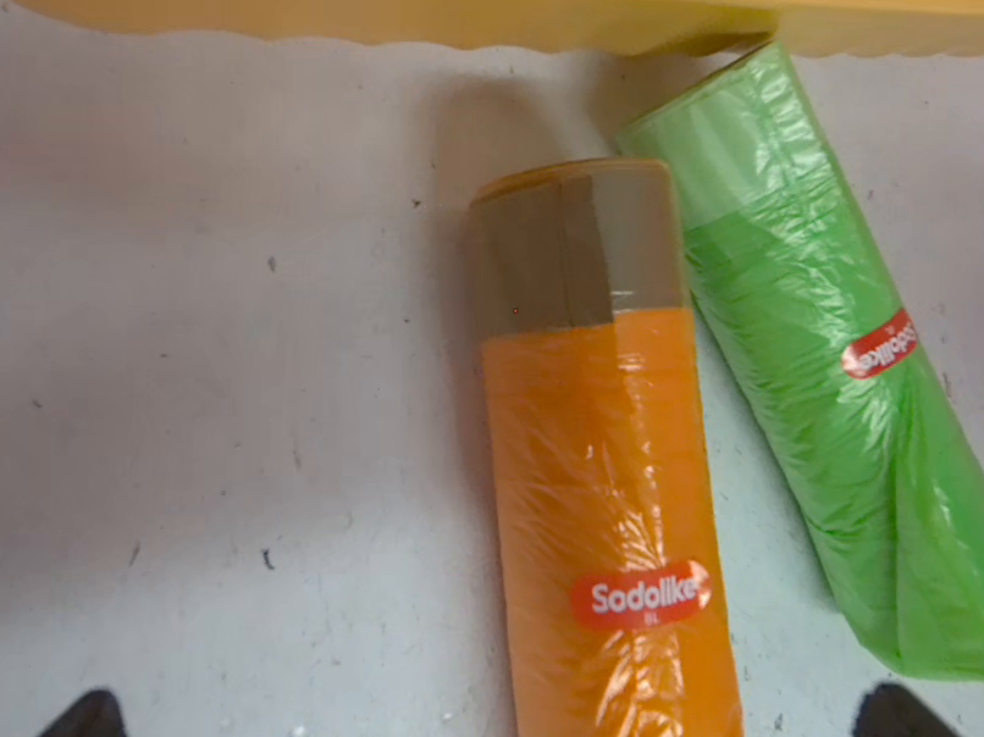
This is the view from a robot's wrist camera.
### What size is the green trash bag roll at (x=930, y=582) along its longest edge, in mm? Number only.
139

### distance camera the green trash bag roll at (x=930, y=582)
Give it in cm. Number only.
18.8

